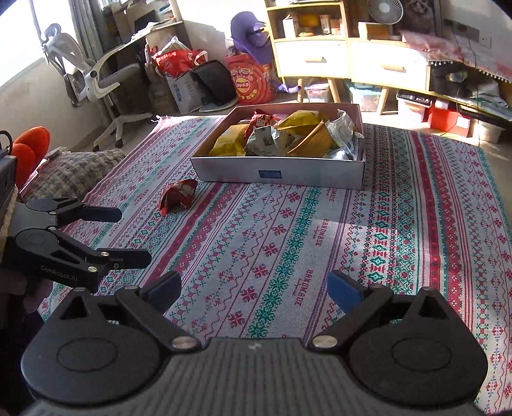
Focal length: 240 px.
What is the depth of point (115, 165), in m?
0.550
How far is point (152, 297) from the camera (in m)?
0.093
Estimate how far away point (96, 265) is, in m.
0.153
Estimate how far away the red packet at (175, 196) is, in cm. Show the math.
True size: about 5.7 cm
Endpoints: (159, 202), (195, 190)
Size in the image = sqrt((195 - 159)^2 + (202 - 190)^2) = 38 px
Distance = focal length * true size / size in the image = 240 * 5.7 / 38 = 36.0 cm
